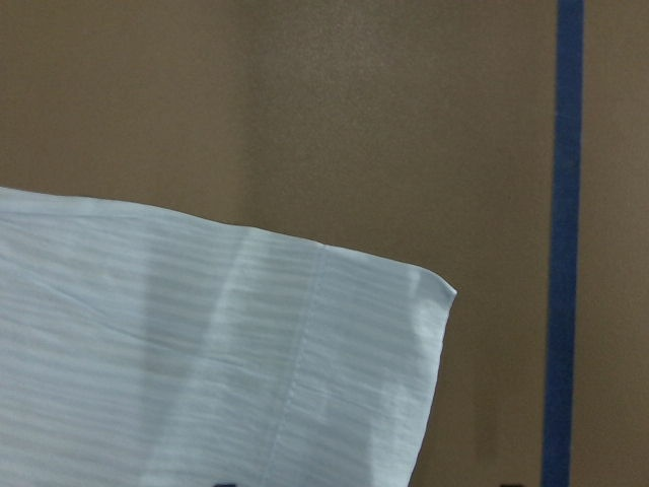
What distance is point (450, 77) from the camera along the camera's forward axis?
0.174 metres

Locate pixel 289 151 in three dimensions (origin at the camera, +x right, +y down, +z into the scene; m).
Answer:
(-0.013, -0.033, 0.172)

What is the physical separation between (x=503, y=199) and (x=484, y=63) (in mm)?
51

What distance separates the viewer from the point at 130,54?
174mm

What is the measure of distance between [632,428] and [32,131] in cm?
24.2

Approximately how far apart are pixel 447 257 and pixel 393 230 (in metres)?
0.022

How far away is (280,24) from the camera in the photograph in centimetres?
17.5

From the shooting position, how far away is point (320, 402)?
6.52 inches

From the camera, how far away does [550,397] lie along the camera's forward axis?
16.7 cm

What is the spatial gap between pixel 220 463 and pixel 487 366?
0.100 metres

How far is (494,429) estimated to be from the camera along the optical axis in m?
0.166

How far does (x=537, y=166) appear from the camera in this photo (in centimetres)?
17.2

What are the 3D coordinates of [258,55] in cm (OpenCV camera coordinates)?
(-2.5, -6.9, 17.4)

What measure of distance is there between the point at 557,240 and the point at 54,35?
200 millimetres

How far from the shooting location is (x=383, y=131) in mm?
173

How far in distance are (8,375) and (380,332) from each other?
13.2 cm

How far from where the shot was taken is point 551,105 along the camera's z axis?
0.174m

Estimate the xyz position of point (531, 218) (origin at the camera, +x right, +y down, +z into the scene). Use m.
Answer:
(0.075, -0.009, 0.171)
